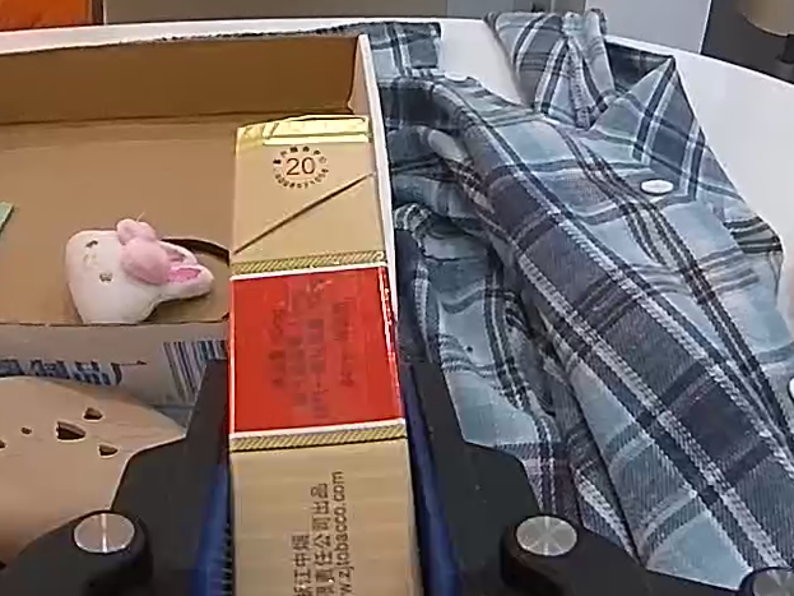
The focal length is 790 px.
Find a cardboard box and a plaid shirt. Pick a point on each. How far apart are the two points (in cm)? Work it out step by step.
Cardboard box: at (326, 568), depth ≈ 8.6 cm
Plaid shirt: at (603, 326), depth ≈ 22.6 cm
Gap in the image plane ≈ 8.5 cm
Depth gap = 22.6 − 8.6 = 14.0 cm
Distance = √(gap in the image plane² + depth gap²) = √(8.5² + 14.0²) = 16.4 cm
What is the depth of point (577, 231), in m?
0.253
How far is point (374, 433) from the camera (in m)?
0.096
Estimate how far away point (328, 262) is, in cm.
11.3
